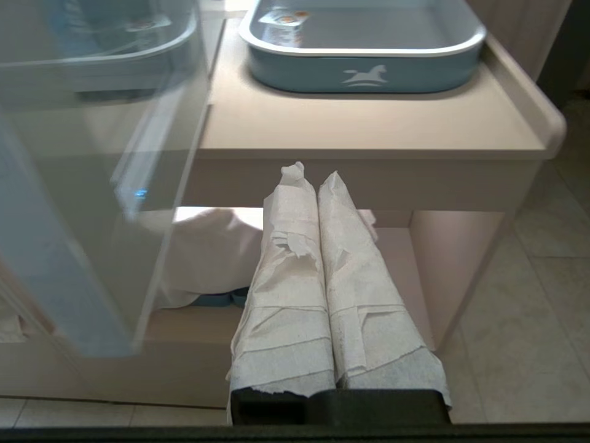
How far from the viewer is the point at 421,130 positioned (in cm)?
49.4

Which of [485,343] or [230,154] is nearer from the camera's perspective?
[230,154]

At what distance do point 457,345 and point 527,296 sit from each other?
0.34 m

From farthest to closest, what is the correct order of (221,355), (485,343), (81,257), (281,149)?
(485,343)
(221,355)
(281,149)
(81,257)

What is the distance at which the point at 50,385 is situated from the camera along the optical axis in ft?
3.43

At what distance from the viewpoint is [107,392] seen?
42.00 inches

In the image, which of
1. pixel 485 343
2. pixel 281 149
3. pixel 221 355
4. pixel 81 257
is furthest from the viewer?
pixel 485 343

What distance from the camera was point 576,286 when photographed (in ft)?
4.63

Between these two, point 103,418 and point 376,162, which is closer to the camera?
point 376,162

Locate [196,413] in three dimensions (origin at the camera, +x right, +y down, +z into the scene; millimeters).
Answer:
(-269, 519, 1071)

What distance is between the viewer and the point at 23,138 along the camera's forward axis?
0.516ft

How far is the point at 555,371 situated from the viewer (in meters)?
1.22

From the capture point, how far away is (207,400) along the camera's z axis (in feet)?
3.51

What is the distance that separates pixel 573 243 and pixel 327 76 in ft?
4.73

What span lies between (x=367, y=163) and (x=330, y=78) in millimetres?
144

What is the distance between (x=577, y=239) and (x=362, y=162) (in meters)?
1.47

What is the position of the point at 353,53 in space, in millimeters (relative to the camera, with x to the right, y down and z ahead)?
(75, -219, 522)

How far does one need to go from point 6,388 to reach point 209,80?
1085 mm

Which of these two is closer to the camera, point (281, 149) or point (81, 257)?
point (81, 257)

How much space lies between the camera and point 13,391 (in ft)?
3.57

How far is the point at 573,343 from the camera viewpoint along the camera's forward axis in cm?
127.8

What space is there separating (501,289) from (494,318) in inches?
4.90

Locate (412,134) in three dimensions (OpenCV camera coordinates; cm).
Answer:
(14.0, -10.5, 48.8)
